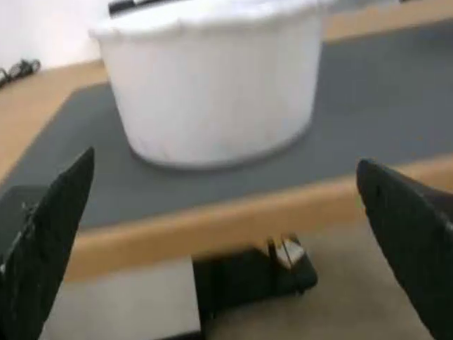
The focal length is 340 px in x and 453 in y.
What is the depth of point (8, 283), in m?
0.077
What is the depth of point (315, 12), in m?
0.270
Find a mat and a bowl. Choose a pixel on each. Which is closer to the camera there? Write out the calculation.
Mat: at (409, 92), depth ≈ 37.7 cm
Bowl: at (216, 81), depth ≈ 26.0 cm
Depths: 26.0 < 37.7
Closer to the camera: bowl
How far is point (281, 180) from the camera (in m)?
0.271
